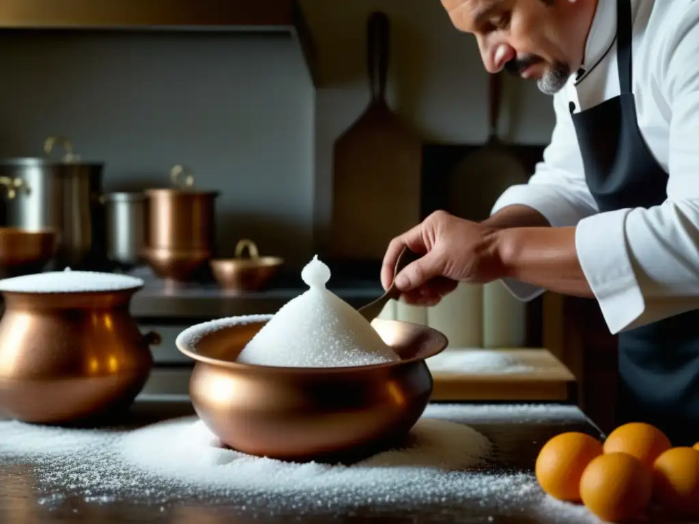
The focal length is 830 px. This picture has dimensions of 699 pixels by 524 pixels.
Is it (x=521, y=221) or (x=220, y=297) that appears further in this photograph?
(x=220, y=297)

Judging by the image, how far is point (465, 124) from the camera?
262 cm

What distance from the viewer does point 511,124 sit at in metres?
2.61

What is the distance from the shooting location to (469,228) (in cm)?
106

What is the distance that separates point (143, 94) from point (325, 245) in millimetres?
760

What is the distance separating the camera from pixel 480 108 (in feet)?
8.55

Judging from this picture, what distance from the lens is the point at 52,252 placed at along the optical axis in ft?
7.23

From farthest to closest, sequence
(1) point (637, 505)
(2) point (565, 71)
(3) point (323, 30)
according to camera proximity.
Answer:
(3) point (323, 30)
(2) point (565, 71)
(1) point (637, 505)

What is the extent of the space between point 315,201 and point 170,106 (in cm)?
56

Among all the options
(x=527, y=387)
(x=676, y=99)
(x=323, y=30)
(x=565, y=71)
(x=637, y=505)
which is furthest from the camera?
(x=323, y=30)

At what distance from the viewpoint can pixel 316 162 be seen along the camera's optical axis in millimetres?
2631

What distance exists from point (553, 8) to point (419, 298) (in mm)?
460

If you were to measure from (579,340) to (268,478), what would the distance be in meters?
1.78

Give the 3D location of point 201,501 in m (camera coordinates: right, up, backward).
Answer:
(-0.14, -0.22, -0.76)

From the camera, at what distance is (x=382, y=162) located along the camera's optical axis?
2.60 m

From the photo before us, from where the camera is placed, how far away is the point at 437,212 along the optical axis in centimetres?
112

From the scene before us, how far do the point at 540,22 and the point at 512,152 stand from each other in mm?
1415

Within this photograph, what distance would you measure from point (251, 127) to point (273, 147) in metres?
0.10

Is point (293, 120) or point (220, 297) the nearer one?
point (220, 297)

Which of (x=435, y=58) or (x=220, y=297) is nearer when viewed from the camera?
(x=220, y=297)

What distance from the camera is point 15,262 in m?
2.13

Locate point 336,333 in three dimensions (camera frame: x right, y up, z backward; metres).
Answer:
(-0.01, -0.08, -0.90)

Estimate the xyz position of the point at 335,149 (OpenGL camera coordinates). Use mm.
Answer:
(-44, 351, -2607)
